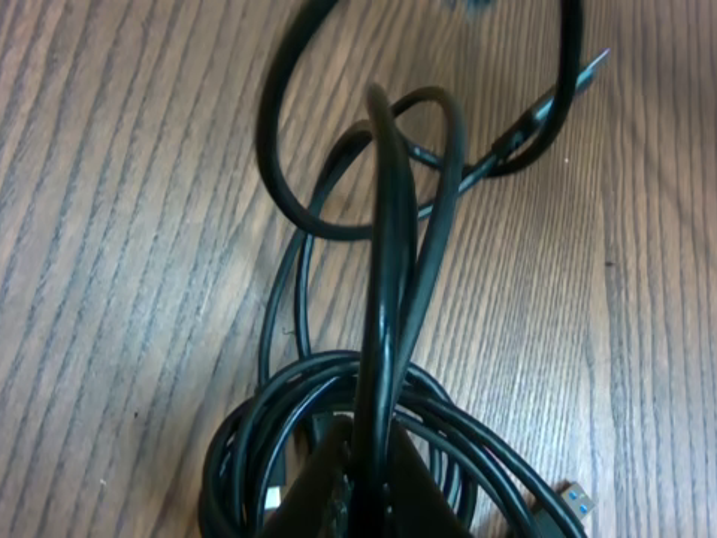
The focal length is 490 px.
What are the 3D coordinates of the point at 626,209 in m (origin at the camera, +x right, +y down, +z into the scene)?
(0.137, -0.030, 0.242)

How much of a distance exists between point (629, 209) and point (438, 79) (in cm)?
11.7

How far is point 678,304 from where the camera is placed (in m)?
0.237

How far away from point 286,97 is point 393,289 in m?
0.154

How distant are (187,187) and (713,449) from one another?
0.265 meters

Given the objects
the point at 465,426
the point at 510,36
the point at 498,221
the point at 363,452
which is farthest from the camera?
the point at 510,36

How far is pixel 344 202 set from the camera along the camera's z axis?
0.672ft

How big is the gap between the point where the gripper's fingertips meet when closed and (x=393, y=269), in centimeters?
3.7

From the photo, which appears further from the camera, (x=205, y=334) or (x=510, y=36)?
(x=510, y=36)

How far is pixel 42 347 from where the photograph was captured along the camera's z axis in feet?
0.544

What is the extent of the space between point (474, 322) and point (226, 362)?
4.04 inches

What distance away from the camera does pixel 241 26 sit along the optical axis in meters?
0.211

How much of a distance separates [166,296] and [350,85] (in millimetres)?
120

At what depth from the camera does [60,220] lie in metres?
0.176

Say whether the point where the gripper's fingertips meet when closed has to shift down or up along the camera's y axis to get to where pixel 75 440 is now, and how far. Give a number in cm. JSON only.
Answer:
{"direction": "down", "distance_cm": 2.3}

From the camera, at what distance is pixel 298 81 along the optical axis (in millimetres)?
212

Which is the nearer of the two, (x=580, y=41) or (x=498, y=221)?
(x=498, y=221)

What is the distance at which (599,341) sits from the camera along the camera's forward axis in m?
0.221

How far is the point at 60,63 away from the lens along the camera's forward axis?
189 mm

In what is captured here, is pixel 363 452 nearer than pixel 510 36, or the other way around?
pixel 363 452

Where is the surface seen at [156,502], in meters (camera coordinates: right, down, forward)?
(-0.068, 0.078, 0.164)

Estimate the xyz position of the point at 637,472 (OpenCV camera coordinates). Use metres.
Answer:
(0.124, 0.091, 0.211)

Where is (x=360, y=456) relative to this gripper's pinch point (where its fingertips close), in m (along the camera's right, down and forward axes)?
(-0.002, -0.005, -0.021)

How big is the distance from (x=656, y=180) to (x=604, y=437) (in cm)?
13.8

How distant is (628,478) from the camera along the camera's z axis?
209mm

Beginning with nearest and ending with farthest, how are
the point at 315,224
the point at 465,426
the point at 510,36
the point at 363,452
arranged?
1. the point at 363,452
2. the point at 465,426
3. the point at 315,224
4. the point at 510,36

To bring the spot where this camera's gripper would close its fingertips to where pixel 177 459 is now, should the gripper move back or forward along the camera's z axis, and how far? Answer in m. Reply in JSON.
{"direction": "forward", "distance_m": 0.073}
